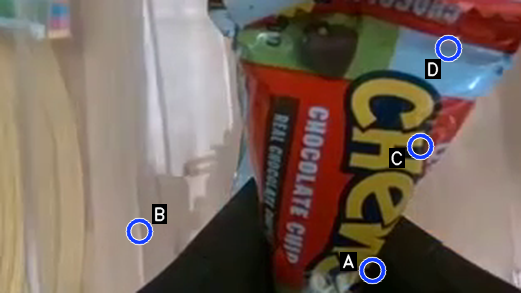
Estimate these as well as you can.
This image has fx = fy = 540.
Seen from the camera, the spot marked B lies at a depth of 21.3 centimeters.
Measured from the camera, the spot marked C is 6.6 centimeters away.
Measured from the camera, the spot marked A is 7.4 centimeters away.
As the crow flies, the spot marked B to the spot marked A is 15.3 centimeters.
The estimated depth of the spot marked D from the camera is 6.4 centimeters.
